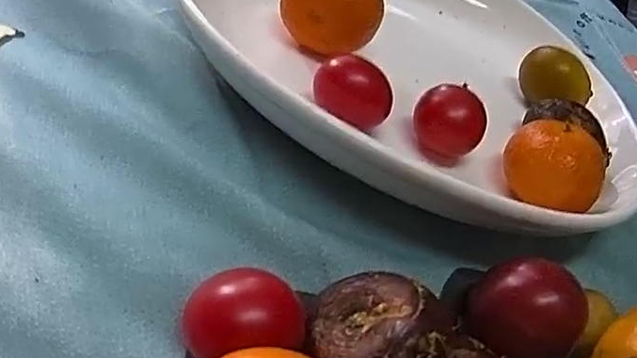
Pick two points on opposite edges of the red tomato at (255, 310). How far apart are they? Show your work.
Real size ≈ 3.1 cm
Opposite edges: (179, 323), (301, 303)
Apparent size = √((301 - 179)² + (323 - 303)²) = 124 px
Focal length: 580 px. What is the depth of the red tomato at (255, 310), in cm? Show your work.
Depth = focal length × real size / apparent size = 580 × 3.1 / 124 = 14.5 cm
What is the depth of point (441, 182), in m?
0.17
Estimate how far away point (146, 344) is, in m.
0.15
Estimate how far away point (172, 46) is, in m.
0.23
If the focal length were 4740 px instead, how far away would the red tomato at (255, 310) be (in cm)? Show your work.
Depth = focal length × real size / apparent size = 4740 × 3.1 / 124 = 118.5 cm
